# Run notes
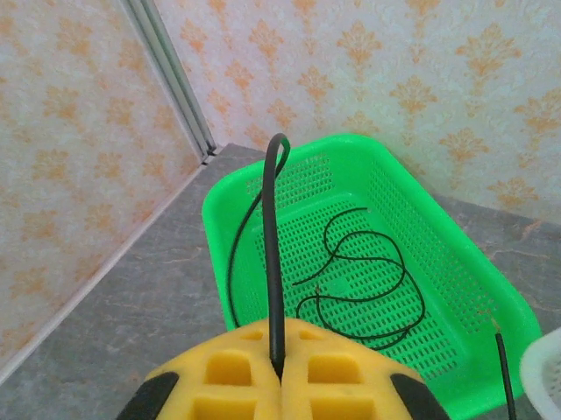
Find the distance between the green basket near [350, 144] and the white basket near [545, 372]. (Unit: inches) 13.2 inches.
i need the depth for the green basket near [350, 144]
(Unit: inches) 19.6 inches.
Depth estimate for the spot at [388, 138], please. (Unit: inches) 19.7 inches.
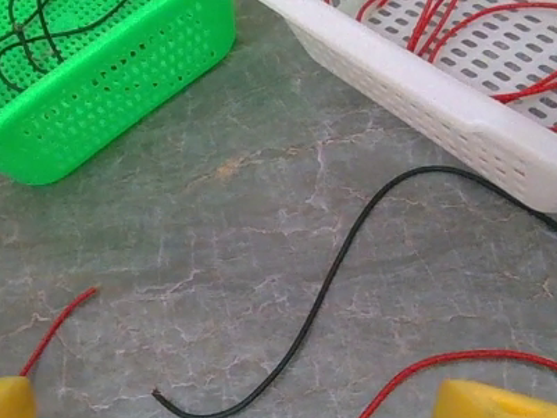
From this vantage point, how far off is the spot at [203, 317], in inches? 12.0 inches.
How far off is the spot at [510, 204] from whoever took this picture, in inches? 11.9 inches.
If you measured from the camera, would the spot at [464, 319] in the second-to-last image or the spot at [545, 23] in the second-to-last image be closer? The spot at [545, 23] in the second-to-last image.
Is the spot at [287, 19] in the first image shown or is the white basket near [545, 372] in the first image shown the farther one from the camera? The spot at [287, 19] in the first image shown.
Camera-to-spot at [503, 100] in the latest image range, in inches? 12.5 inches.
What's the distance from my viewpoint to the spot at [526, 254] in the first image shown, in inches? 17.1 inches.
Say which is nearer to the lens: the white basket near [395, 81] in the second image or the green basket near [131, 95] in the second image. The white basket.
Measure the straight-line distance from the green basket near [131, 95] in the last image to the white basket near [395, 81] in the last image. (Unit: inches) 7.5 inches.
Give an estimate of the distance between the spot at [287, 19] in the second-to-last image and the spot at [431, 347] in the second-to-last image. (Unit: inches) 17.4 inches.
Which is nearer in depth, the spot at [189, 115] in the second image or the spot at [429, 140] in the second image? The spot at [429, 140] in the second image.
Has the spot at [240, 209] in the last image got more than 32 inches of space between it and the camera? Nope.
